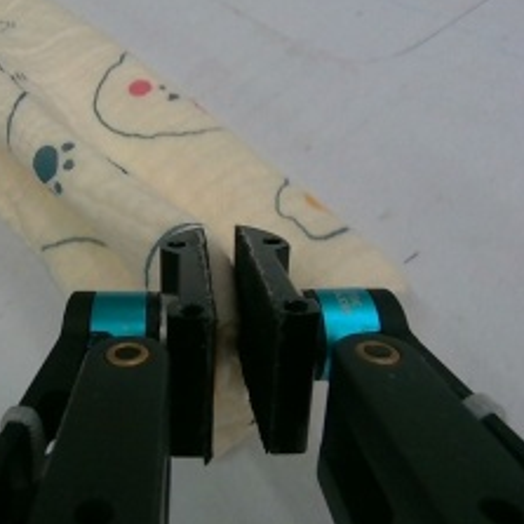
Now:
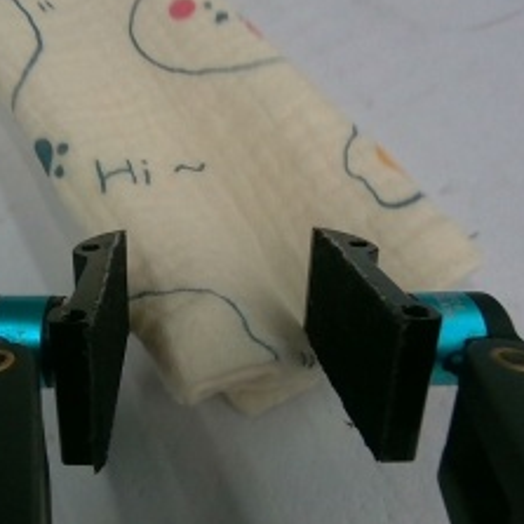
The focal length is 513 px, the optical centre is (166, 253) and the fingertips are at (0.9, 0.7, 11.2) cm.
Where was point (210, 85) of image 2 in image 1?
[162, 146]
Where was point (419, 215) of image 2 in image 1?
[345, 244]
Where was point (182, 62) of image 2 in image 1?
[138, 128]
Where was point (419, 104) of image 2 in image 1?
[353, 137]
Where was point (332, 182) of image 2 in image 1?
[266, 220]
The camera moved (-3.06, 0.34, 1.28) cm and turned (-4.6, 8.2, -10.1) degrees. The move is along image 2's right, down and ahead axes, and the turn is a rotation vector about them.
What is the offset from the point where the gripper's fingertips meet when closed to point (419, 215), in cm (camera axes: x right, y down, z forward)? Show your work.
In image 1: (345, 244)
Lens distortion: small
Corrected for the turn = (345, 244) rotated by (4.6, -8.2, 10.1) degrees = (269, 228)
Disparity in x = 269 − 419 = -150 px
Pixels from centre = 269 − 166 = 103 px
Depth = (focal length × move right − pixels from centre × move ahead) ÷ disparity = (513 × (-3.06) − 103 × 1.28) ÷ (-150) = (-1569.78 − 131.84) ÷ (-150) = -1701.62 ÷ (-150) = 11.3 cm
Right of the camera = (x − centre x) × depth ÷ focal length = (419 − 166) × 11.3 ÷ 513 = 5.6 cm
Down from the camera = (y − centre y) × depth ÷ focal length = (215 − 253) × 11.3 ÷ 513 = -0.8 cm
From the fingertips = (right, down, depth) − fingertips = (5.6, -0.8, 11.3) − (0.9, 0.7, 11.2) = (4.7, -1.5, 0.1) cm
Between the fingers? maybe
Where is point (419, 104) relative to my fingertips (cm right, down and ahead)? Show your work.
In image 1: (353, 137)
Lens distortion: small
Corrected for the turn = (353, 137) rotated by (4.6, -8.2, 10.1) degrees = (297, 127)
Disparity in x = 297 − 419 = -122 px
Pixels from centre = 297 − 166 = 131 px
Depth = (focal length × move right − pixels from centre × move ahead) ÷ disparity = (513 × (-3.06) − 131 × 1.28) ÷ (-122) = (-1569.78 − 167.68) ÷ (-122) = -1737.46 ÷ (-122) = 14.2 cm
Right of the camera = (x − centre x) × depth ÷ focal length = (419 − 166) × 14.2 ÷ 513 = 7.0 cm
Down from the camera = (y − centre y) × depth ÷ focal length = (104 − 253) × 14.2 ÷ 513 = -4.1 cm
From the fingertips = (right, down, depth) − fingertips = (7.0, -4.1, 14.2) − (0.9, 0.7, 11.2) = (6.1, -4.8, 3.0) cm
Between the fingers? no
